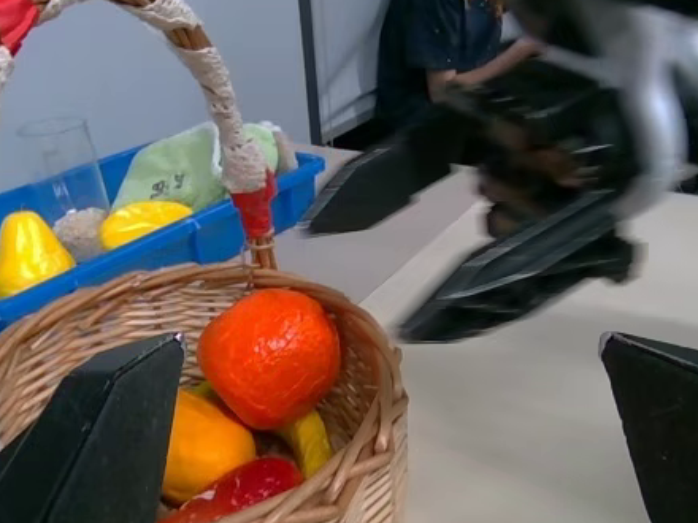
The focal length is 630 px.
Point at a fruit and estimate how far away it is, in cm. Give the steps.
Position in the image: (268, 354)
Opposite edges: (221, 395), (327, 315)
Span in pixels = √((327 - 221)² + (395 - 315)²) = 133 px
Physical span ≈ 6.5 cm
Depth = focal length · physical span / span in pixels = 630 · 6.5 / 133 = 30.8 cm
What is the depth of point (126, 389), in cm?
7.8
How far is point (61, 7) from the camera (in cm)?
18.1
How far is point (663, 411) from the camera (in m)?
0.085
